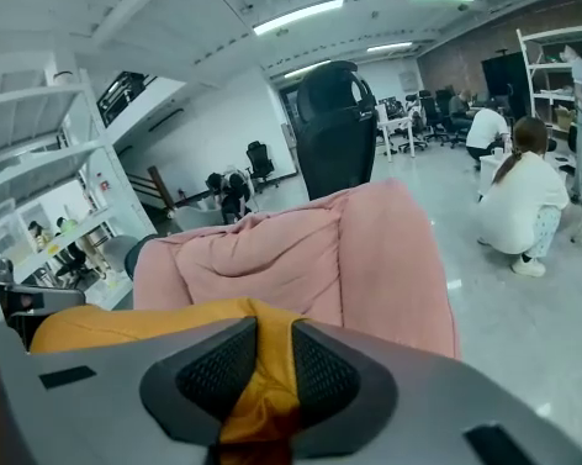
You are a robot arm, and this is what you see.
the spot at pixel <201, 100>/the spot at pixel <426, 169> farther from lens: the spot at pixel <201, 100>
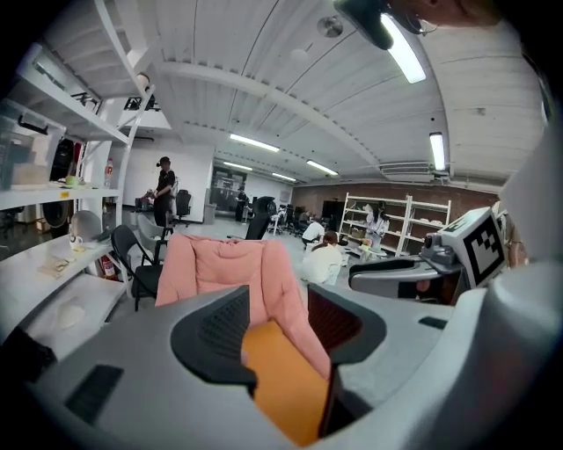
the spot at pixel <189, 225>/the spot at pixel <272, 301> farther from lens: the spot at pixel <189, 225>
